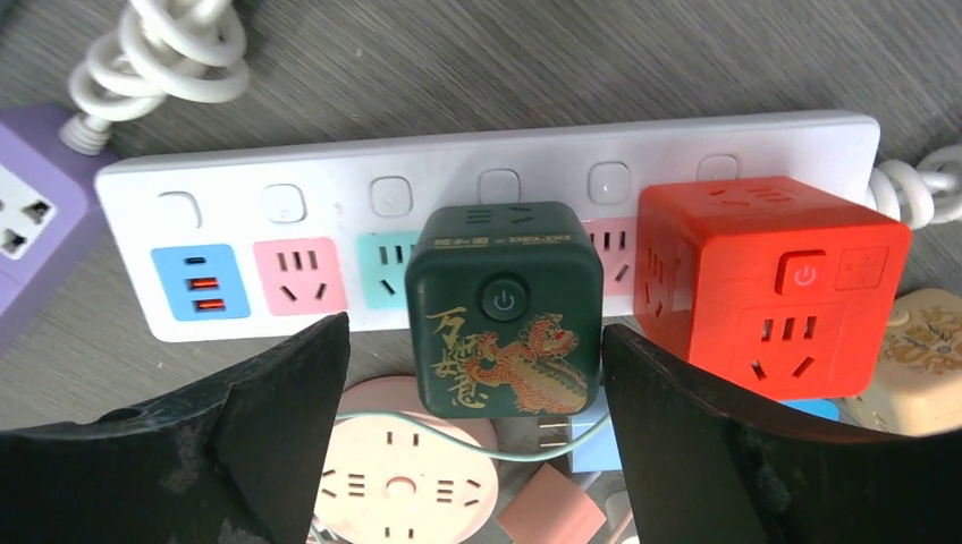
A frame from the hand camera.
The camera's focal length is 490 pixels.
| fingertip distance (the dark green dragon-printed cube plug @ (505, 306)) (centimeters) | 1.4 |
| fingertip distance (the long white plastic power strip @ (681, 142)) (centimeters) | 10.7 |
